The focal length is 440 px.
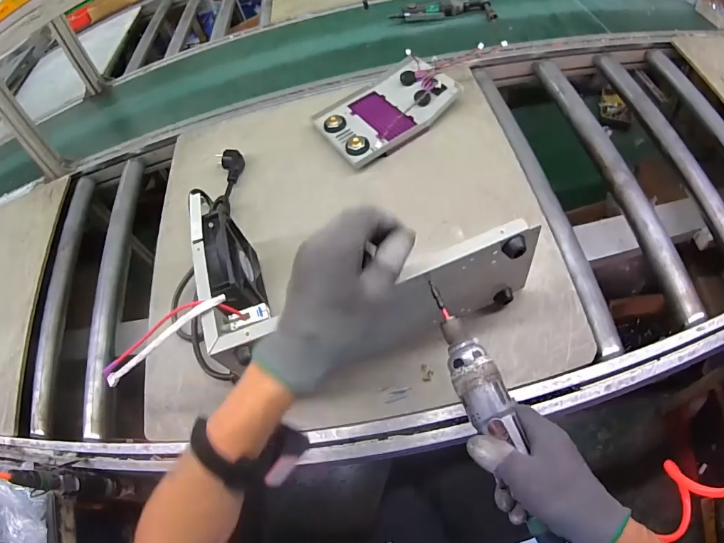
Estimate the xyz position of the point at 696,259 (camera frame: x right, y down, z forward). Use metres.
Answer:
(0.925, -0.011, 0.955)

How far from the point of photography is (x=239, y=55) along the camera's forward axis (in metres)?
0.978

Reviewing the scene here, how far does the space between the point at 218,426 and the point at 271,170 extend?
1.615 ft

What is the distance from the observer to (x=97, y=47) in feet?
4.057

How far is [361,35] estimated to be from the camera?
881 millimetres

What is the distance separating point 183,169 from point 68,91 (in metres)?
0.849

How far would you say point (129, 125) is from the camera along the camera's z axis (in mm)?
989

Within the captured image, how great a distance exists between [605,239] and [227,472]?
2.636 feet

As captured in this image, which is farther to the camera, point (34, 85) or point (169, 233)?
point (34, 85)

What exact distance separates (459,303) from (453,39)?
603mm

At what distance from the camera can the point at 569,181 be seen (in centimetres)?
178.2

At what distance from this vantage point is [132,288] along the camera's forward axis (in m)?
1.093

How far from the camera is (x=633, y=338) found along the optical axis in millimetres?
1094

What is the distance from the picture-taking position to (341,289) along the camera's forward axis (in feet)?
1.020

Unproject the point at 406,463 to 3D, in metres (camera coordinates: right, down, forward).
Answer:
(0.058, 0.267, 0.564)

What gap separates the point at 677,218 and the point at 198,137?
1020mm

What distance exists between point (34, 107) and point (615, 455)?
2.233 meters

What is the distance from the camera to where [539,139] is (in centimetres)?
172.9

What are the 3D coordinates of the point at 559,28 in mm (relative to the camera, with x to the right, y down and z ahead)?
(437, -533, 790)
